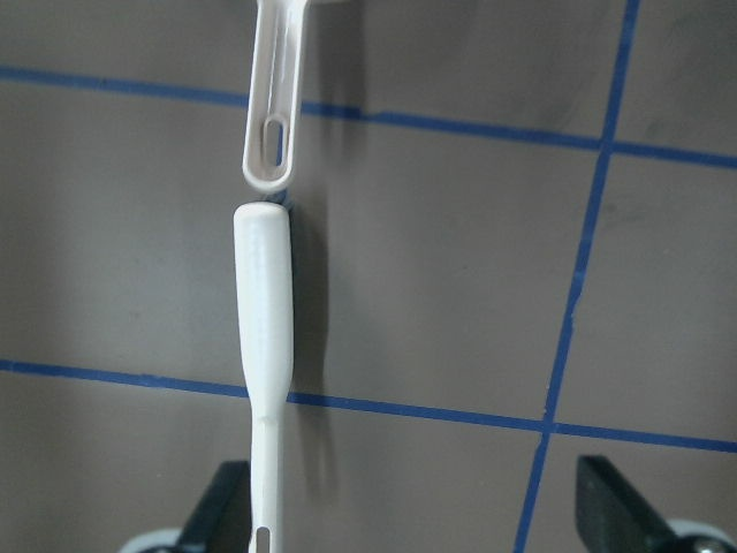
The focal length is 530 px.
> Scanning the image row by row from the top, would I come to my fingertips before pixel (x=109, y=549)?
yes
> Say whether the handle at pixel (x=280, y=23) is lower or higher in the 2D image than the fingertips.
higher
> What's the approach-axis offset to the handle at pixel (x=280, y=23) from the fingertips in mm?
194 millimetres
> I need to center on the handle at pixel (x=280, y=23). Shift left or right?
left
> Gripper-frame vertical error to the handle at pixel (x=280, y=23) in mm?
201 millimetres up
